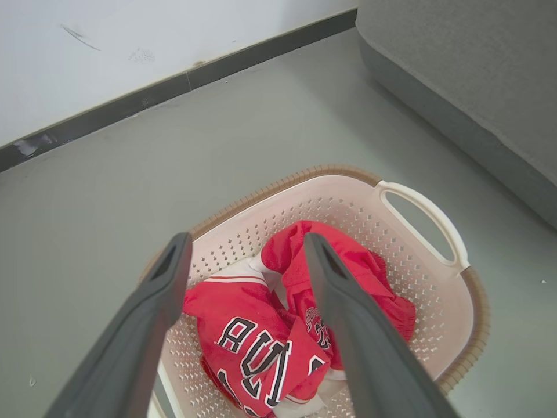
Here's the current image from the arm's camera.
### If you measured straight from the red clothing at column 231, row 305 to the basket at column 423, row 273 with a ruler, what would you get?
about 0.210 meters

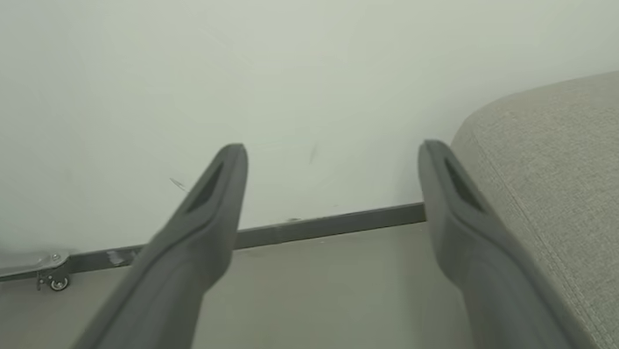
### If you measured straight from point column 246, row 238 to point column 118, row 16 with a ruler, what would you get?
about 0.480 meters

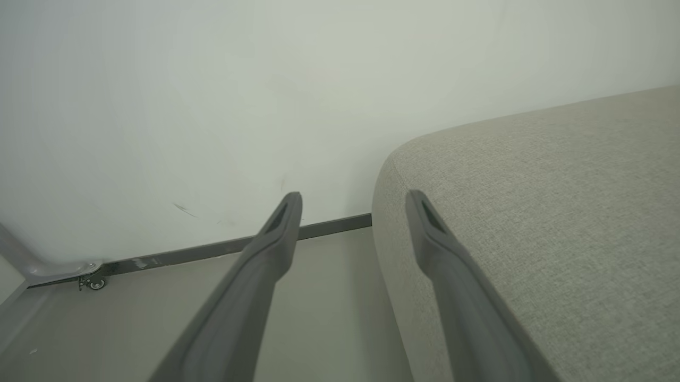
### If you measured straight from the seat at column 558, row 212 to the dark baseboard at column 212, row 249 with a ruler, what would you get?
about 0.798 meters

